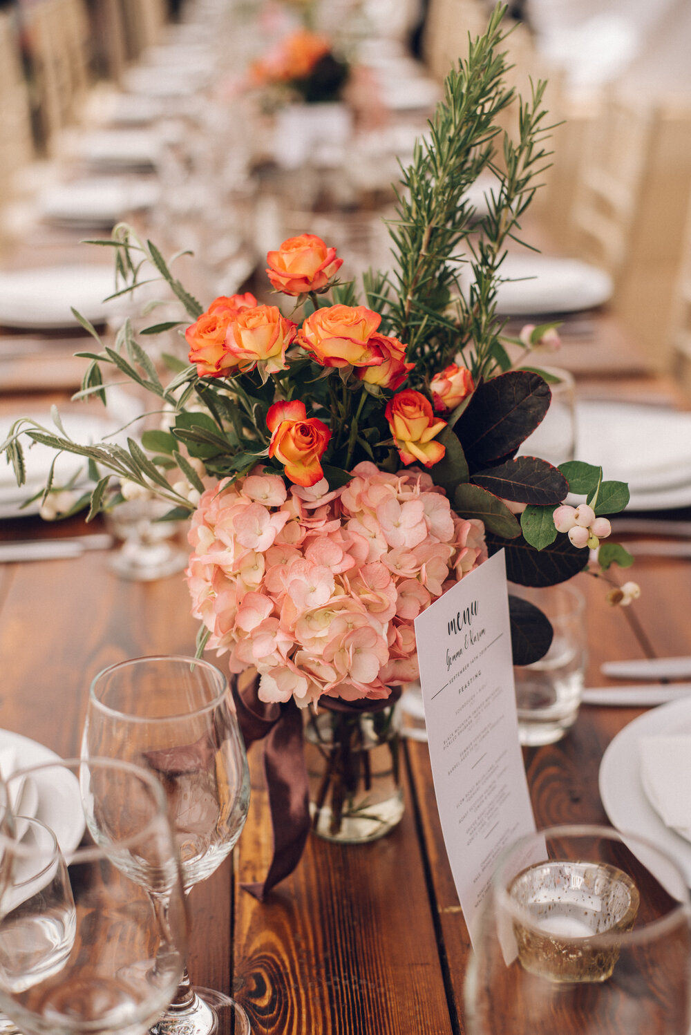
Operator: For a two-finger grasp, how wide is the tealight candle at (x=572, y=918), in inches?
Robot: The tealight candle at (x=572, y=918): about 2.6 inches.
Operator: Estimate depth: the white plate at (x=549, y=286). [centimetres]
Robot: Approximately 179.0 centimetres.
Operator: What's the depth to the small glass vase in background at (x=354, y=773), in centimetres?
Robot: The small glass vase in background at (x=354, y=773) sits about 87.6 centimetres away.
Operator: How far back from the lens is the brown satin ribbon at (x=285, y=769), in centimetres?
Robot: The camera is 83.6 centimetres from the brown satin ribbon at (x=285, y=769).
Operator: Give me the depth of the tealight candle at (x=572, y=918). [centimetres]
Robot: Depth: 74.6 centimetres.
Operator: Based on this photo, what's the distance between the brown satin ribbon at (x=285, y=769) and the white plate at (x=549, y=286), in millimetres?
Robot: roughly 1080 millimetres
